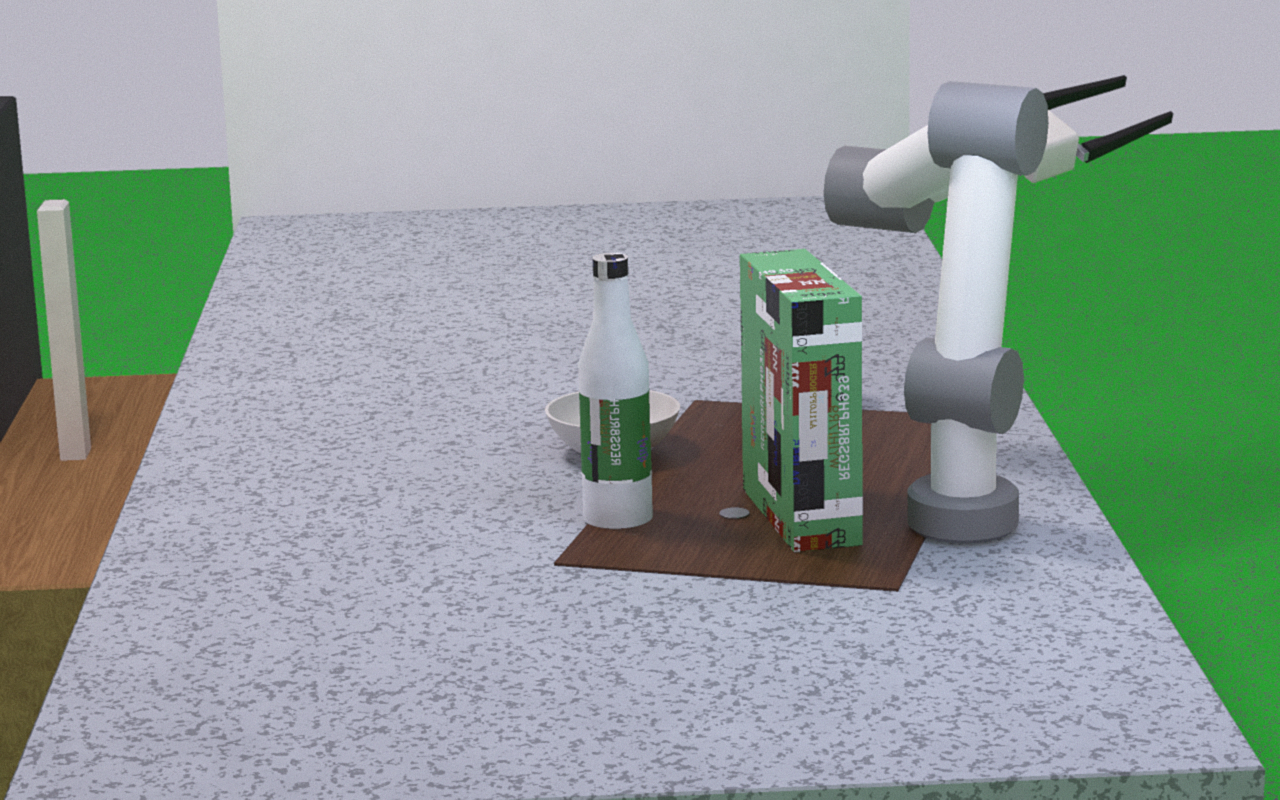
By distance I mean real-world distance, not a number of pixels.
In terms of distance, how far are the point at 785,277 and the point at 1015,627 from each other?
0.366 meters

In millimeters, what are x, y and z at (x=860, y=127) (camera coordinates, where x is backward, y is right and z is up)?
(-3492, 284, 351)

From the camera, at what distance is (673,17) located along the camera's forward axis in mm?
3439

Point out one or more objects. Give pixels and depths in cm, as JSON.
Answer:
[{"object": "box", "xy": [802, 398], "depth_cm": 220.9}, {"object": "bottle", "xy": [614, 406], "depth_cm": 228.3}]

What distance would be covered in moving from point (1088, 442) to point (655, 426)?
2228mm

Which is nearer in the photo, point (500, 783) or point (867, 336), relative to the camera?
point (500, 783)

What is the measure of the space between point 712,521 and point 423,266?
980 mm

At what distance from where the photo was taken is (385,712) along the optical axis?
1.961 m

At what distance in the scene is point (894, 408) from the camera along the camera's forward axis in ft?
8.629

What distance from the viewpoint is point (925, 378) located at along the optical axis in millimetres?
2241

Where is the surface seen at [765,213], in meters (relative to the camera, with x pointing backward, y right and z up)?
(-3.429, 0.159, 0.236)

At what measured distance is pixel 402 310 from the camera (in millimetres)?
3025

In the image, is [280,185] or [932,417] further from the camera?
[280,185]

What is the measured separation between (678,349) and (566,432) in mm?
401

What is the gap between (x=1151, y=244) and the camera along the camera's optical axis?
19.202ft

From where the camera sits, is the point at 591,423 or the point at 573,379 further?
the point at 573,379

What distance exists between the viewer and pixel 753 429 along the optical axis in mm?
2345

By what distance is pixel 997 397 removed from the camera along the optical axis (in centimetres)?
222.7
